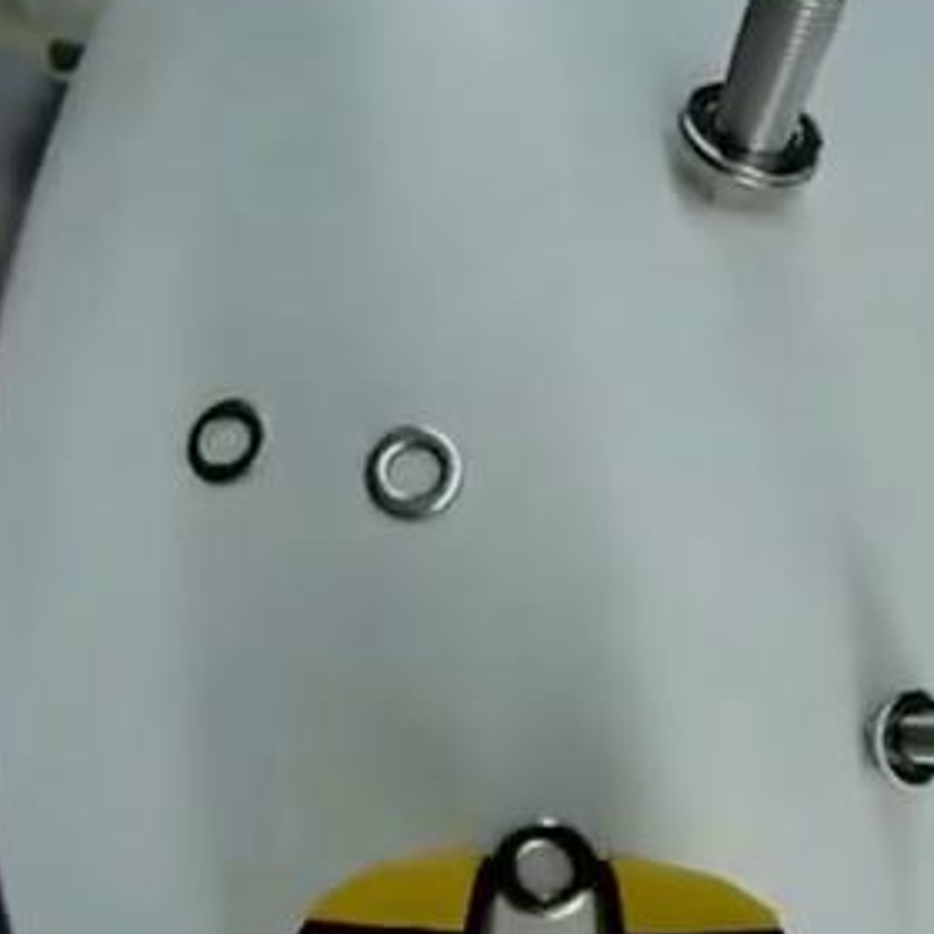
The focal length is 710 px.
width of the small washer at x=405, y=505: 1.9 centimeters
